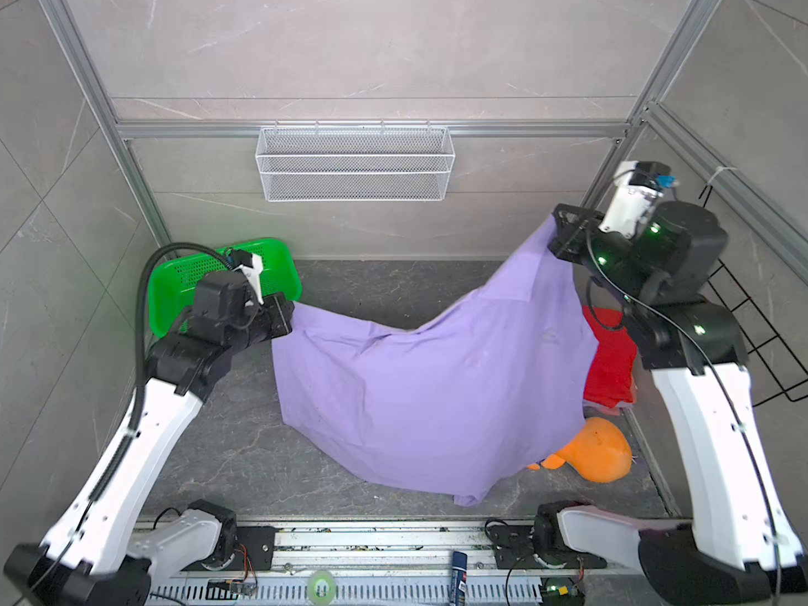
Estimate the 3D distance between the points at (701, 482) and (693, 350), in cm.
13.2
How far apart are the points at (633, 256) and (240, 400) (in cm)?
80.9
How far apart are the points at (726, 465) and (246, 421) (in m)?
0.80
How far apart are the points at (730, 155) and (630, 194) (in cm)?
42.6
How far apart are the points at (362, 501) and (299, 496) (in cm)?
12.7
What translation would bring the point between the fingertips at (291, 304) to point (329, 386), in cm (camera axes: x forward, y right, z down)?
2.3, 6.7, 15.1
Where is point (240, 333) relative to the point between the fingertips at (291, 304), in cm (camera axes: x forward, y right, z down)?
-16.0, -4.6, 3.7
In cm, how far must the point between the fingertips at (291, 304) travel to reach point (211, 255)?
18.5
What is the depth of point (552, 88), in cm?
88.4
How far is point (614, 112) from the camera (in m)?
0.92
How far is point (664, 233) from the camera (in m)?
0.41
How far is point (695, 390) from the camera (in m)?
0.39
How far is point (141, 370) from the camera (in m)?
0.46
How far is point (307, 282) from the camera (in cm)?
119.7
